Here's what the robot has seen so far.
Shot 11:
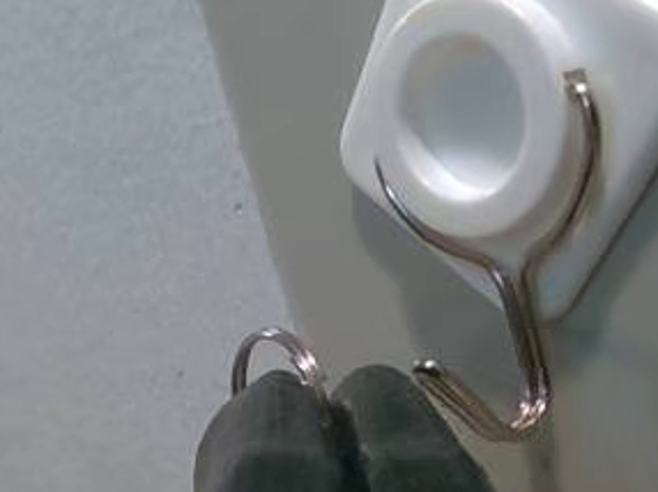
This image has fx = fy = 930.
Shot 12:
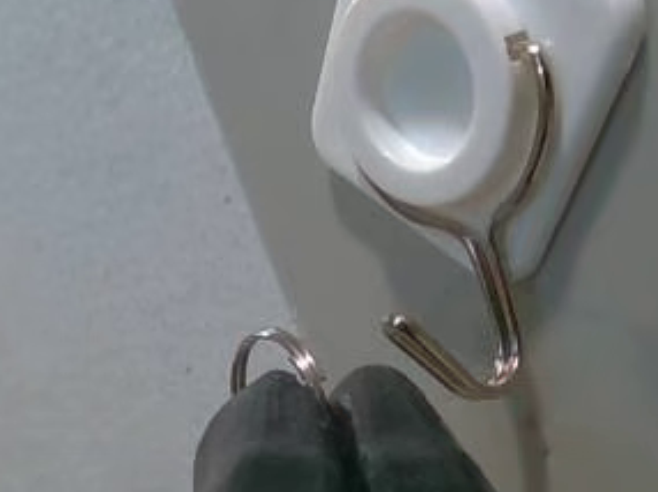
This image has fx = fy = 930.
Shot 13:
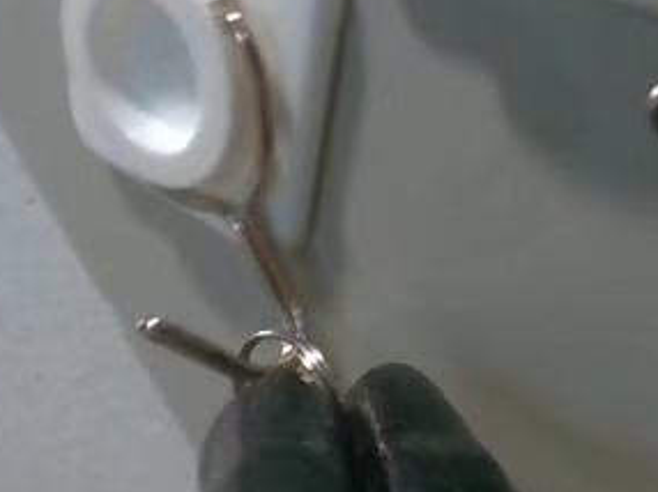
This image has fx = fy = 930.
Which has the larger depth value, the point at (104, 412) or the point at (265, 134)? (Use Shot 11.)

The point at (104, 412)

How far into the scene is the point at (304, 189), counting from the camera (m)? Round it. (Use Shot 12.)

0.15 metres

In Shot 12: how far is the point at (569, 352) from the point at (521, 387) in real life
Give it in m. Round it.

0.01 metres

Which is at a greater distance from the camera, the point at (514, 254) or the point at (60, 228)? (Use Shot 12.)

The point at (60, 228)

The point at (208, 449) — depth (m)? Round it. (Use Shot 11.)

0.09 metres

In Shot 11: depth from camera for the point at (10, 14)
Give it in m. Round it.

0.21 metres

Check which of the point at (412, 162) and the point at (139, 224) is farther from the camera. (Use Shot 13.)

The point at (139, 224)

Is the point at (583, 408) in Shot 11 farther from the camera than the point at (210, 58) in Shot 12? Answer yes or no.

No

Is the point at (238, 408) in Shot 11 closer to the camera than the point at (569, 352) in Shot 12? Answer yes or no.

Yes

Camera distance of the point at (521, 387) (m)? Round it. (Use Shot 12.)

0.13 metres

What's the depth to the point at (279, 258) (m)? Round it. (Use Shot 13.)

0.12 metres

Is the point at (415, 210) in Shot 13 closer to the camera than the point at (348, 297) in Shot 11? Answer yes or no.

Yes

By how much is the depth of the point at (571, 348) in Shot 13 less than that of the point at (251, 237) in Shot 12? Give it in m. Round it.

0.07 metres

